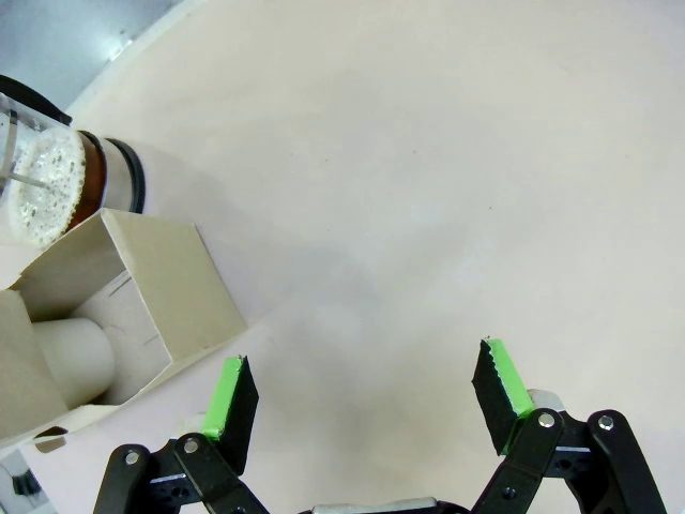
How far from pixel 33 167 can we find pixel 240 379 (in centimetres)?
17.6

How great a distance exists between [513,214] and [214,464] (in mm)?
216

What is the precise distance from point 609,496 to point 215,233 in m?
0.254

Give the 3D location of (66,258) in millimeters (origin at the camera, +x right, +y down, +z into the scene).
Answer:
(-161, -2, 187)

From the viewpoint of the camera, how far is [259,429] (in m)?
0.243

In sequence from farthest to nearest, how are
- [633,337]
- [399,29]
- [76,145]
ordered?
[399,29], [633,337], [76,145]

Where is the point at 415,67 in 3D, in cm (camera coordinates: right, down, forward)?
(5.1, -13.4, 24.2)

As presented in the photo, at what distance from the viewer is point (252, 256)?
0.250 m

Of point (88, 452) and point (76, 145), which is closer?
point (76, 145)

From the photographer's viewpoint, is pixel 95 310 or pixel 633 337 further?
pixel 95 310

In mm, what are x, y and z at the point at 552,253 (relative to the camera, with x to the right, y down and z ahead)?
(134, -6, 223)

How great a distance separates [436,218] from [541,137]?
0.309 feet

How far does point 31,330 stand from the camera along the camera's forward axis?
0.548 feet

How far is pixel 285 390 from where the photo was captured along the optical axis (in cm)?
24.2

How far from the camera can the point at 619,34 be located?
22.0 centimetres

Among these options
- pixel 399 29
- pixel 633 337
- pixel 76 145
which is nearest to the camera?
pixel 76 145

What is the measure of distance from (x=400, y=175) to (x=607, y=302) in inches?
6.41

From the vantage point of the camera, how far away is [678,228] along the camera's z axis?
208mm

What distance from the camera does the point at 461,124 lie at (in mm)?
236

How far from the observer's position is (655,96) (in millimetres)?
214

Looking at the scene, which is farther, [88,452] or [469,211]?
[88,452]

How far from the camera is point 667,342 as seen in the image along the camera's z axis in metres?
0.205

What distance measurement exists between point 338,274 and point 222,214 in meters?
0.090
